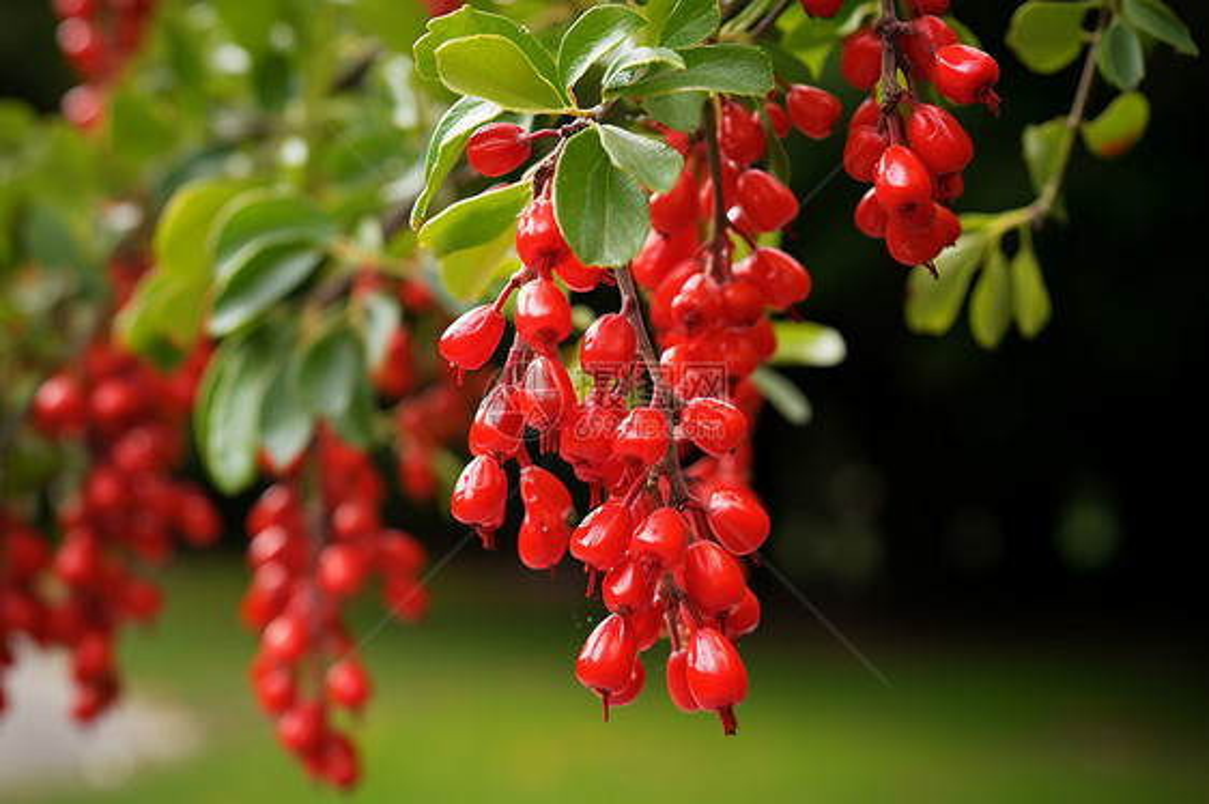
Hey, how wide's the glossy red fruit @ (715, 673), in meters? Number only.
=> 0.006
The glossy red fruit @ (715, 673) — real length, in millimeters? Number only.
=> 12
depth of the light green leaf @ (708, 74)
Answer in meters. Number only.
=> 0.194
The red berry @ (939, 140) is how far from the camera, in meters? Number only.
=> 0.191
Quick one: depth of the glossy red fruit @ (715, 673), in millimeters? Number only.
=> 185
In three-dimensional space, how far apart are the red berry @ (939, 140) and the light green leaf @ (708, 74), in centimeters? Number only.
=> 2.8
